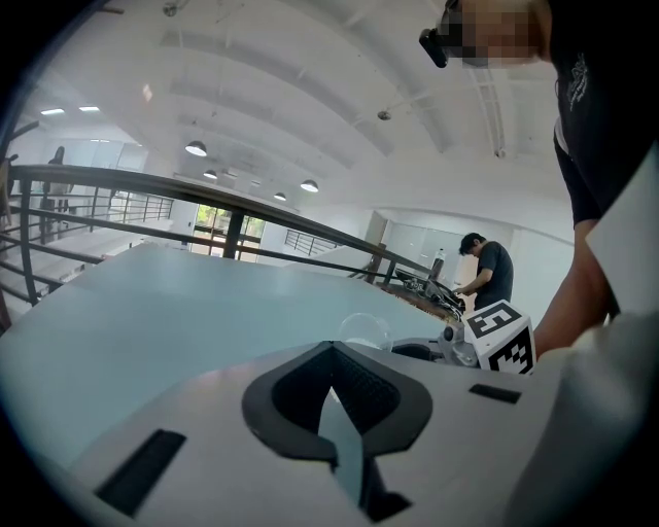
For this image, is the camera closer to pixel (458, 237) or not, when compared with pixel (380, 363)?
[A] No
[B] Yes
A
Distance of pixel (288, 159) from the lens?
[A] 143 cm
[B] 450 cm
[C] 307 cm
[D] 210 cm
B
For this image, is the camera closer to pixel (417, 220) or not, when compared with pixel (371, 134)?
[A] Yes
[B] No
B
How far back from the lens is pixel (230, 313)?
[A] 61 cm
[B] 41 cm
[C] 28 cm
C
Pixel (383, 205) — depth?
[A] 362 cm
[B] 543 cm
A
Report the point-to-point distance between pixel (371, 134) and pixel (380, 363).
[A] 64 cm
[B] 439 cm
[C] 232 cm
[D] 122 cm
B
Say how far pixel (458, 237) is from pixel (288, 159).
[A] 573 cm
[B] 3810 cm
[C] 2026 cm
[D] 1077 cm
A
